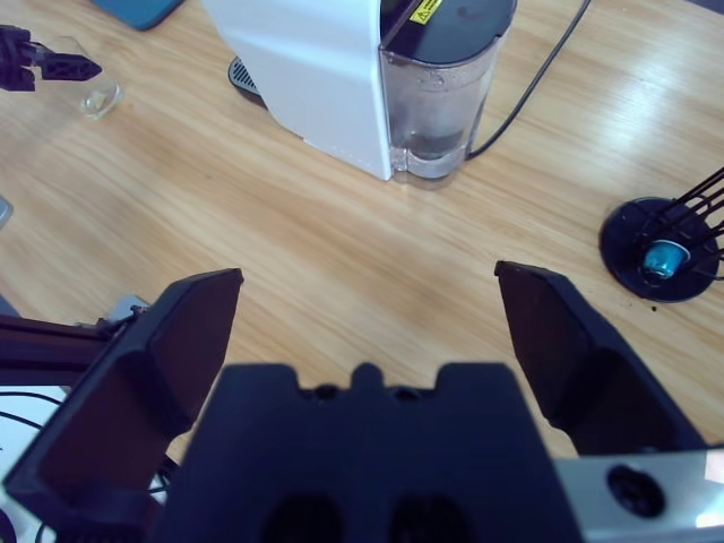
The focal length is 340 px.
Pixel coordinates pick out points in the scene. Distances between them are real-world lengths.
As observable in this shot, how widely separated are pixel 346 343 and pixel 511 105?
0.340 metres

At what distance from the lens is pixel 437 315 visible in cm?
35.0

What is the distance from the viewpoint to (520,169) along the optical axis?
14.90 inches

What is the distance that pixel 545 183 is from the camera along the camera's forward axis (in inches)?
14.58

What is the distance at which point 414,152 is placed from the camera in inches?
13.04

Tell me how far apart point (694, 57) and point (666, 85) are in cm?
6.2

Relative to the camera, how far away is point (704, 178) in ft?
1.145

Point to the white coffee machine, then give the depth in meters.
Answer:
(329, 68), 0.273 meters

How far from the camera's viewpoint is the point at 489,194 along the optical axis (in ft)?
1.234

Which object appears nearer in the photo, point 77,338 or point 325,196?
point 77,338

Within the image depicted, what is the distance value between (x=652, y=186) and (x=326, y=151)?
36.5cm

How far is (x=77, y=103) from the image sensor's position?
1.621 feet

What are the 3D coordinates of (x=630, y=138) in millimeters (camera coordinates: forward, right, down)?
(370, 291, -166)

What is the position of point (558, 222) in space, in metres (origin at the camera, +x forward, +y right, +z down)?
(0.358, 0.200, -0.069)

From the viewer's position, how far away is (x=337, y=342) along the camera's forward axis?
0.355 m

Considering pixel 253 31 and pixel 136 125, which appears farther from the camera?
pixel 136 125

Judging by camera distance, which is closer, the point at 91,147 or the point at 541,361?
the point at 541,361

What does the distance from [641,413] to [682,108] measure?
19.34 inches
